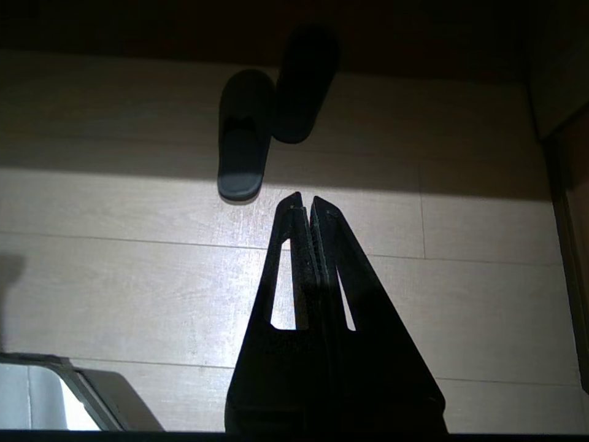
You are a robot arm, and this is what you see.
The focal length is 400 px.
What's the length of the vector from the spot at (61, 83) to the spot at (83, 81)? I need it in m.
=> The vector from the spot at (61, 83) to the spot at (83, 81) has a length of 0.042m.
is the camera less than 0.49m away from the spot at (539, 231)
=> no
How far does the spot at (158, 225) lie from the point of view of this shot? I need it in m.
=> Along the camera's viewing axis, the spot at (158, 225) is 0.677m out.
